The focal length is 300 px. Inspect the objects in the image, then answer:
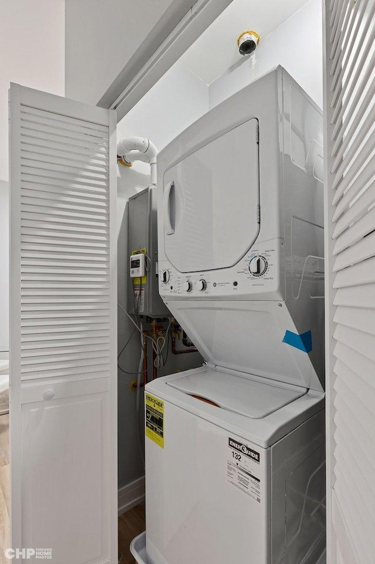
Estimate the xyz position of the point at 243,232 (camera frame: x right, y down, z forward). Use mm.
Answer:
(228, -203, 1212)

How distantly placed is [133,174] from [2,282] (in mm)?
3305

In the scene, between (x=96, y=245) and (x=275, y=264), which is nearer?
(x=275, y=264)

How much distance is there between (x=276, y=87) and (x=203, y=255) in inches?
28.1

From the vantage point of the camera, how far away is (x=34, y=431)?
4.43 ft

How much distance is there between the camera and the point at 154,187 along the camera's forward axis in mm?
2096

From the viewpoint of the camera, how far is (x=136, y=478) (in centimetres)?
221

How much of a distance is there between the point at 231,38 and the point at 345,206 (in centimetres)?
230

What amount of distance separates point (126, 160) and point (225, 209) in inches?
48.4

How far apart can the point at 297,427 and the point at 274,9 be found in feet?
8.41

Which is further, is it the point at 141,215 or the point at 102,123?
the point at 141,215

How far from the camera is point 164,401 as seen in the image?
142 centimetres

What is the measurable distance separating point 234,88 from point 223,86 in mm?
181

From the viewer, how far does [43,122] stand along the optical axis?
1395 mm

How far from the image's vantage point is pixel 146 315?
2123mm

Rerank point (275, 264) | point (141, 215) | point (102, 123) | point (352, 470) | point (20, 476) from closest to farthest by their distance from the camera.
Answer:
point (352, 470)
point (275, 264)
point (20, 476)
point (102, 123)
point (141, 215)

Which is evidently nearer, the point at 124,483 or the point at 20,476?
the point at 20,476

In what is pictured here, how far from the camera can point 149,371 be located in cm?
233

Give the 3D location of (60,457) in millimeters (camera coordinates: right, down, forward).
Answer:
(-601, 826, 1402)

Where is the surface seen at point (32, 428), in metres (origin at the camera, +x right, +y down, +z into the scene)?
(-0.70, 0.66, 1.35)

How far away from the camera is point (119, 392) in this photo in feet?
7.18

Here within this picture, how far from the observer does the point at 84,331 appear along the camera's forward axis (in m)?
1.48

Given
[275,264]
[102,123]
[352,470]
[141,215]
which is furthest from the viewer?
[141,215]
